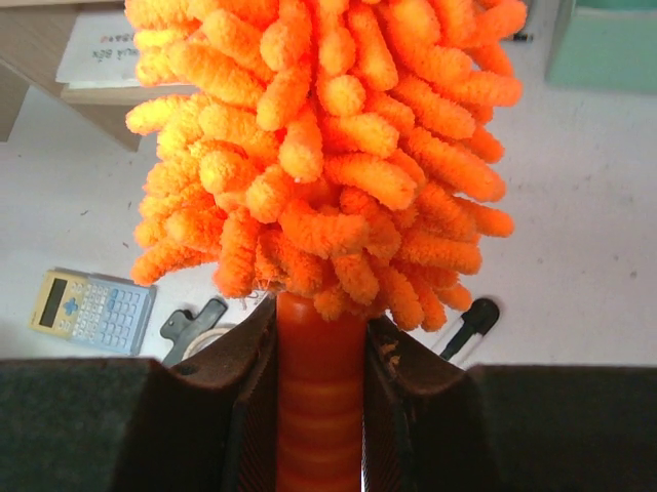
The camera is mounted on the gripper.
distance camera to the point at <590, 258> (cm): 37.6
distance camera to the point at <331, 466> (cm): 10.5
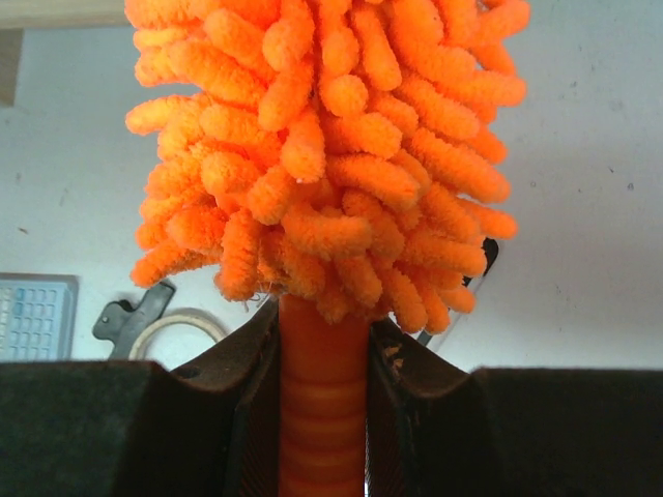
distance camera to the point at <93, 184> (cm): 39.5
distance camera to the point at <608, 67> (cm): 35.2
